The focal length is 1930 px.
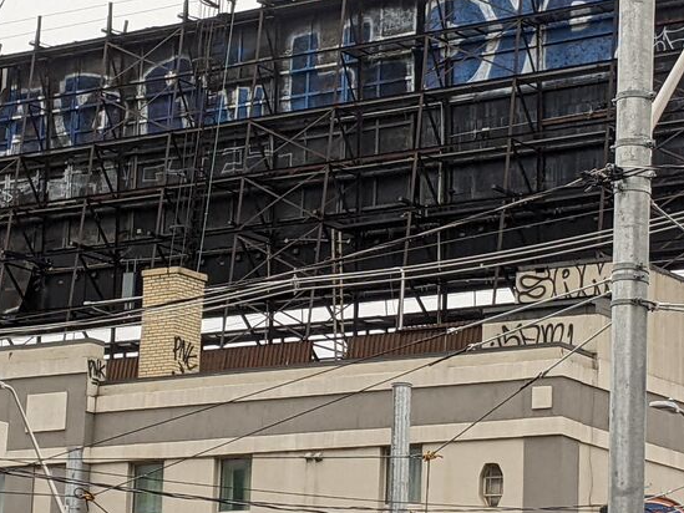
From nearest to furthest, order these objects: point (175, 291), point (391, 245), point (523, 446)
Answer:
point (523, 446), point (175, 291), point (391, 245)

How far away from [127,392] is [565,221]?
12.8 m

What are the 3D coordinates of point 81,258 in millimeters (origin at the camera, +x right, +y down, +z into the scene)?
(-6867, 50, 50689)

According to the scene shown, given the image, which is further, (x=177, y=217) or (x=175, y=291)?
(x=177, y=217)

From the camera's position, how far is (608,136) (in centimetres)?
4267

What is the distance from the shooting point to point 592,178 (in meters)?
18.3

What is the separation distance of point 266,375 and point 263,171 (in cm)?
1437

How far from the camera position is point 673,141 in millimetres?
43137

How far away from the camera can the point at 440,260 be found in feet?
146

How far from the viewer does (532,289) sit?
37.2m

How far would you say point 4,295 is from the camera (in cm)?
5109

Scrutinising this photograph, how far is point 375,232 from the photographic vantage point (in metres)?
46.5

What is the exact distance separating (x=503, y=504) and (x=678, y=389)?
5.17m

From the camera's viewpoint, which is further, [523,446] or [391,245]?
[391,245]

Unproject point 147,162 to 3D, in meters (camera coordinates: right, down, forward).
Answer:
(-5.17, -2.50, 51.14)

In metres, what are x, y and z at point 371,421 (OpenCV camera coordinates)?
(0.51, 2.82, 32.97)

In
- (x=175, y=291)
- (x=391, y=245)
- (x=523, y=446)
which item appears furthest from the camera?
(x=391, y=245)

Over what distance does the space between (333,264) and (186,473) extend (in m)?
11.2

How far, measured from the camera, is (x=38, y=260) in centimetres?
5135

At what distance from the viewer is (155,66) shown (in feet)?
170

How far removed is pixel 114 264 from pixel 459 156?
1043cm

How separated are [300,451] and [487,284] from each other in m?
12.7

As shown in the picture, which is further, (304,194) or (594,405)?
(304,194)
